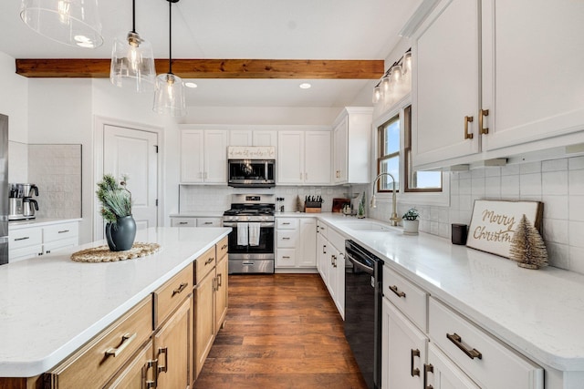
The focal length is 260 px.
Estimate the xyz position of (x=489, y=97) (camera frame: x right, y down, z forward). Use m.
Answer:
(0.82, -0.41, 1.08)

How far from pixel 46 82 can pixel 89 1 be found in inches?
120

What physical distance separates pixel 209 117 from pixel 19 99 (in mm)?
2344

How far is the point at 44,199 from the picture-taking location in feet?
10.6

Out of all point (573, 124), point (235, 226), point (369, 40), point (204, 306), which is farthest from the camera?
point (235, 226)

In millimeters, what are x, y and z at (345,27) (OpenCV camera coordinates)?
(491, -1536, 2387)

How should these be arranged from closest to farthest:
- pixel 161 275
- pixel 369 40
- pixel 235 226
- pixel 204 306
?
pixel 161 275 < pixel 204 306 < pixel 369 40 < pixel 235 226

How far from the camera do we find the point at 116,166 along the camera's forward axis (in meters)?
3.55

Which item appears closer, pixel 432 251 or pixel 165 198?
pixel 432 251

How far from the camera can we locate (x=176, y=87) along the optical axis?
2.02 m

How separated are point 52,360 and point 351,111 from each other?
343cm

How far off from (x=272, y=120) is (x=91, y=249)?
3.61 m

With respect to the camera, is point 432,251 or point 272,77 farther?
point 272,77

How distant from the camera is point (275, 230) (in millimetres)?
4008

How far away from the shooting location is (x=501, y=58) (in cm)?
102

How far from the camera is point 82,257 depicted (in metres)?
1.27

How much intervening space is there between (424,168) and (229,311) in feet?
7.60

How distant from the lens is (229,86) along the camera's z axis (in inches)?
146

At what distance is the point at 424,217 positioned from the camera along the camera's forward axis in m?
2.20

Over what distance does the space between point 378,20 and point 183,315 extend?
8.86 ft

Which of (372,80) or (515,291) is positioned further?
(372,80)

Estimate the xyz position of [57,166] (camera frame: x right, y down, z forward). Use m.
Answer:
(-2.93, -0.35, 3.25)

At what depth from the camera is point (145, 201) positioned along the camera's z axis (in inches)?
151
